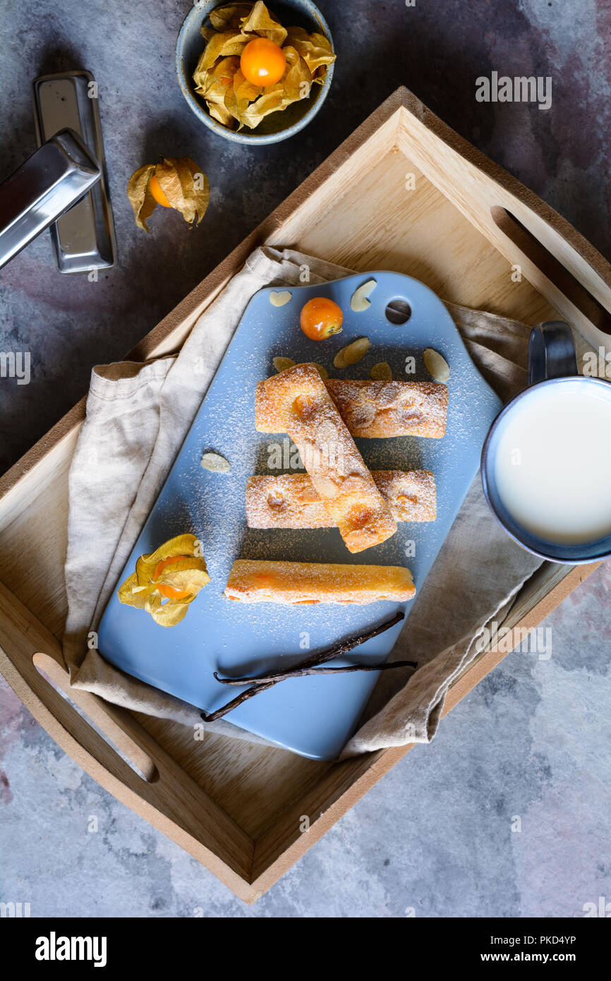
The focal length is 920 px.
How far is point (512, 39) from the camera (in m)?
0.494
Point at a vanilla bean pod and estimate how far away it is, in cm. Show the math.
Location: (315, 671)
Edge pixels: (216, 679), (417, 663)
Size in the image = sqrt((417 - 216)^2 + (679 - 663)^2) = 202 px
Physical size ≈ 10.0 cm
Depth = focal length * physical size / size in the image = 920 * 10.0 / 202 = 45.5 cm
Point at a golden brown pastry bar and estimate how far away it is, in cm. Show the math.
Location: (372, 408)
Edge pixels: (255, 408), (445, 408)
Size in the image = 445 - 255 = 190 px
Physical size ≈ 9.4 cm
Depth = focal length * physical size / size in the image = 920 * 9.4 / 190 = 45.5 cm
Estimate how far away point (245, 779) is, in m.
0.472
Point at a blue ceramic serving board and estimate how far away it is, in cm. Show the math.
Location: (231, 538)
Edge pixels: (208, 711), (404, 276)
Size in the image = sqrt((404 - 208)^2 + (711 - 276)^2) = 477 px
Physical size ≈ 24.2 cm
Depth = focal length * physical size / size in the image = 920 * 24.2 / 477 = 46.7 cm
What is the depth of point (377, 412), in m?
0.455
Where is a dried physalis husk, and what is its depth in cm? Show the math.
Location: (167, 581)
Edge pixels: (141, 608), (198, 541)
Size in the image = sqrt((198 - 141)^2 + (608 - 541)^2) = 88 px
Physical size ≈ 4.2 cm
Depth = focal length * physical size / size in the image = 920 * 4.2 / 88 = 43.9 cm
